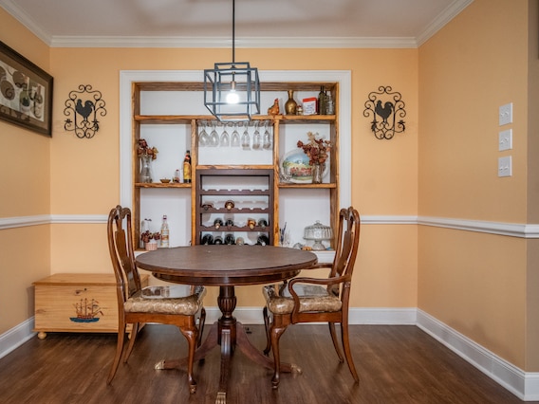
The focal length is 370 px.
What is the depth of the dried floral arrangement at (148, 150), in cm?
336.9
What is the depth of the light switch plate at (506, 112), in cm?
219.7
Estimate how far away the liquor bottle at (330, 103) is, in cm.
336.5
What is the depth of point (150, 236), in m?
3.412
